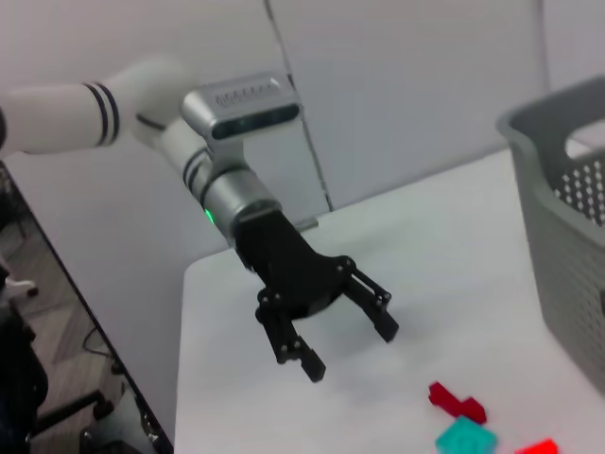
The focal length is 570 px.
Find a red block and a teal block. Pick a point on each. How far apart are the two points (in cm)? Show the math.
Red block: at (469, 409), depth: about 44.0 cm
Teal block: at (465, 437), depth: about 41.5 cm
Gap in the image plane: about 1.6 cm
Depth gap = 44.0 - 41.5 = 2.5 cm
Total distance = sqrt(gap in the image plane^2 + depth gap^2) = sqrt(1.6^2 + 2.5^2) = 3.0 cm
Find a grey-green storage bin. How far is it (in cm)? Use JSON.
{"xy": [565, 183], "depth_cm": 49.5}
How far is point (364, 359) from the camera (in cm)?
54.0
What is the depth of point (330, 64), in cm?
76.2
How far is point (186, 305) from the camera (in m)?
0.743
